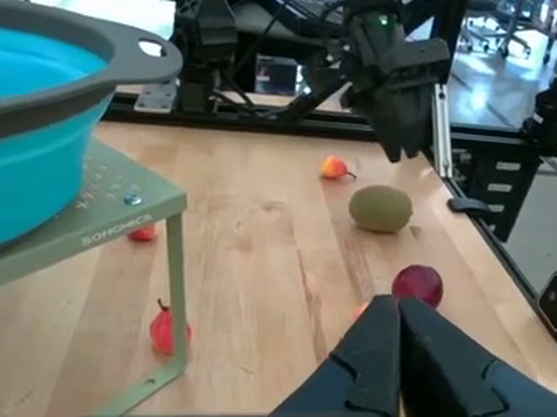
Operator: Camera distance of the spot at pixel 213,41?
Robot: 70.0 cm
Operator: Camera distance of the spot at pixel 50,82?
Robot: 30.2 cm
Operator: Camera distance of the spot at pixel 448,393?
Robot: 6.3 cm
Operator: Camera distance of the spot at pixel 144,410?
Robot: 34.4 cm
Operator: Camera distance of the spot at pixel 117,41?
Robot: 26.0 cm
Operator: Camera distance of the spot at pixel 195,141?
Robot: 72.6 cm
